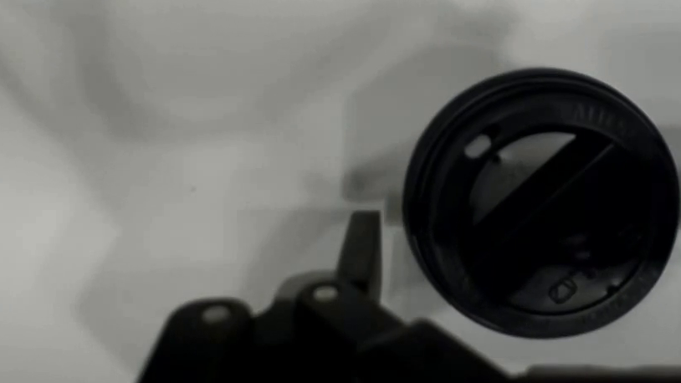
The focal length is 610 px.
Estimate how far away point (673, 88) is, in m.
0.177
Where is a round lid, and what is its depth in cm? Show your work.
Location: (540, 204)
Edge pixels: (436, 115), (647, 292)
Size in the image = √((647 − 436)² + (292 − 115)²) = 275 px
Actual size ≈ 7.4 cm
Distance from the camera = focal length × actual size / size in the image = 610 × 7.4 / 275 = 16.4 cm
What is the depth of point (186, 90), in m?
0.167
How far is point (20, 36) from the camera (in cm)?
16.2
